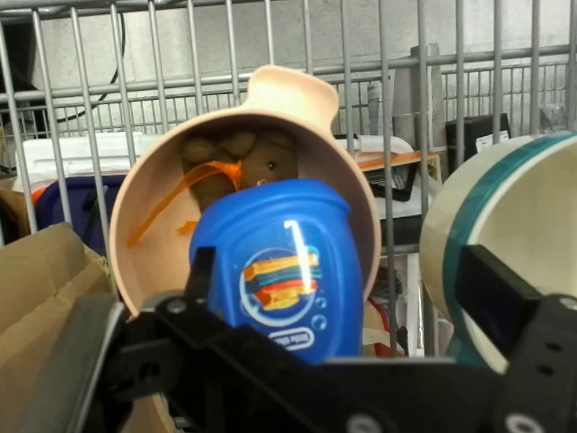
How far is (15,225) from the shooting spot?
0.562 metres

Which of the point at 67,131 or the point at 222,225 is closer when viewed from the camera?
the point at 222,225

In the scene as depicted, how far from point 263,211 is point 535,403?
0.119 metres

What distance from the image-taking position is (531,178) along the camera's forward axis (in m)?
0.245

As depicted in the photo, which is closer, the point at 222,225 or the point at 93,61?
the point at 222,225

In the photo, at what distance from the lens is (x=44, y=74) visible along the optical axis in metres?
0.226

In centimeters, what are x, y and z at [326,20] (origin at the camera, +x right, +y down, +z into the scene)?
(7.7, -40.0, 90.8)

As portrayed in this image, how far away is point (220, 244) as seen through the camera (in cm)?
17.8

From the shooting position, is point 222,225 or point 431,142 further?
point 431,142

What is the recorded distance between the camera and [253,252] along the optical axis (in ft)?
0.571

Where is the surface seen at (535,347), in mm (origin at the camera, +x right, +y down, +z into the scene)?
(51, 27, 95)

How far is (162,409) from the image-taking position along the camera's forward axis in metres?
0.262

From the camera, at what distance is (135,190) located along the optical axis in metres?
0.193

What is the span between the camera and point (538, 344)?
0.315ft

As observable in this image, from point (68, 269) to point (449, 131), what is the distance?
72.3 centimetres

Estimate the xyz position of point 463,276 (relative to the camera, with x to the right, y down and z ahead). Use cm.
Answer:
(6.2, 2.1, 16.1)

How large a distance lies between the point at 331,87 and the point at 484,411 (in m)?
0.138

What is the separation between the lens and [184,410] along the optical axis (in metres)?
0.108

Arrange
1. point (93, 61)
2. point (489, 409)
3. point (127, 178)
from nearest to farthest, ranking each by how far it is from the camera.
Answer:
point (489, 409), point (127, 178), point (93, 61)

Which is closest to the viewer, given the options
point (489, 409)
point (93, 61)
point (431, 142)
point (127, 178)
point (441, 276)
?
point (489, 409)

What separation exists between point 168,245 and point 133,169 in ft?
0.177

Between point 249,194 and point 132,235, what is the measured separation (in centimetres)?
6.4

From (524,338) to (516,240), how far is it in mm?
175
